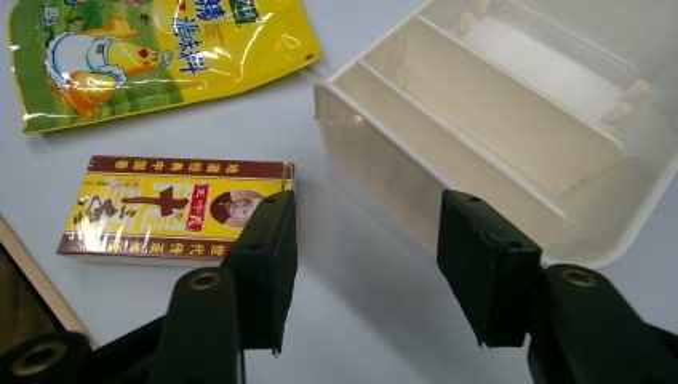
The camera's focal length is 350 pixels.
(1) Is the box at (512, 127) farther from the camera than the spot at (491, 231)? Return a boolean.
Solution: true
